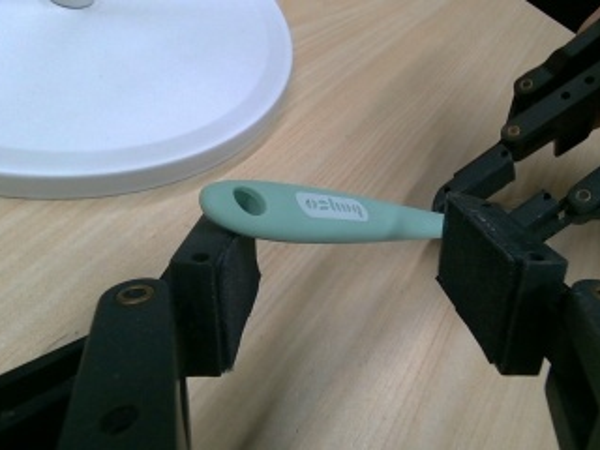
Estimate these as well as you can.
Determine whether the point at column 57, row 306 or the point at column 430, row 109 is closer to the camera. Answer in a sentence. It looks like the point at column 57, row 306 is nearer.
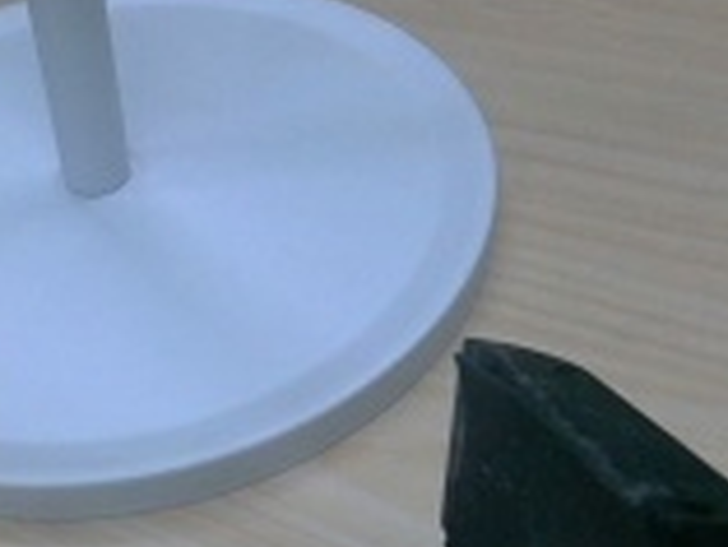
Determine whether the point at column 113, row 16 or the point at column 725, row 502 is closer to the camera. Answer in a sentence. It looks like the point at column 725, row 502 is nearer.
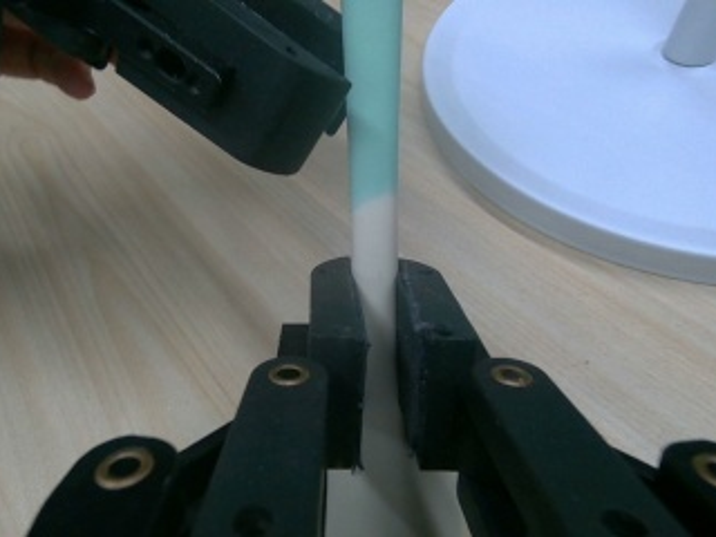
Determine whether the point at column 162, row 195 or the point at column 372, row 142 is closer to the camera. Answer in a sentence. It looks like the point at column 372, row 142 is nearer.
